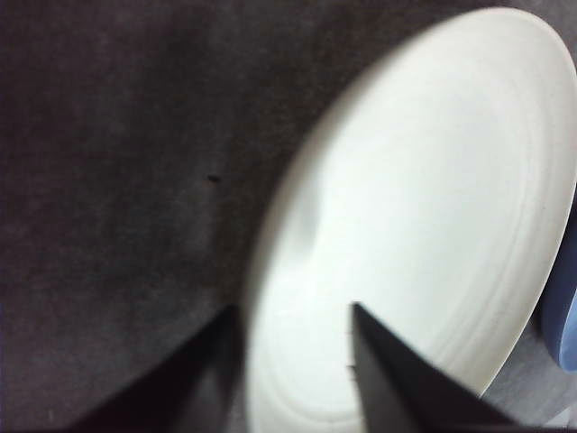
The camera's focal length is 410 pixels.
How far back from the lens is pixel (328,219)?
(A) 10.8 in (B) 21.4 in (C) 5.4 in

C

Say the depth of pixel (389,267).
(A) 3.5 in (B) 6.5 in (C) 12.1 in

B

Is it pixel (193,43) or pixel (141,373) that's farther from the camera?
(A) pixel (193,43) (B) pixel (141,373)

B

